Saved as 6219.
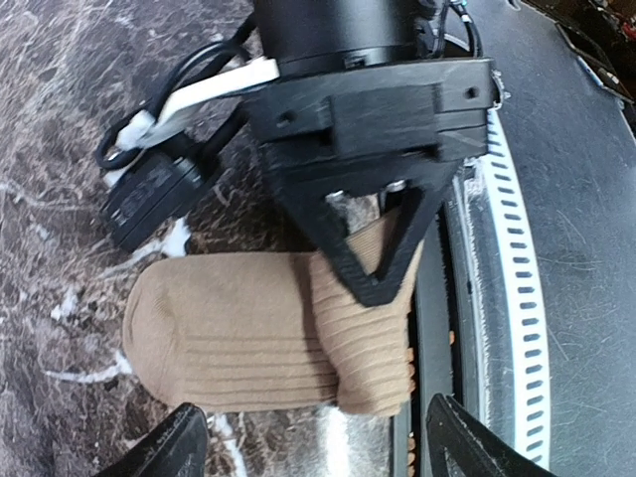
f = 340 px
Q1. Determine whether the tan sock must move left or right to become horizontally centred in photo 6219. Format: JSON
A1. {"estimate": "right"}

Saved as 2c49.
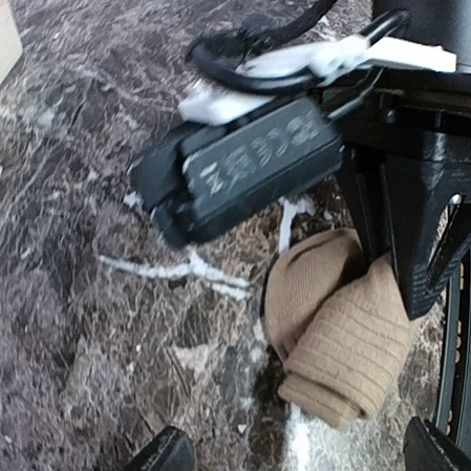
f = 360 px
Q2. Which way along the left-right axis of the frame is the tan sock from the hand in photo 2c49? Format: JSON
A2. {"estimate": "right"}

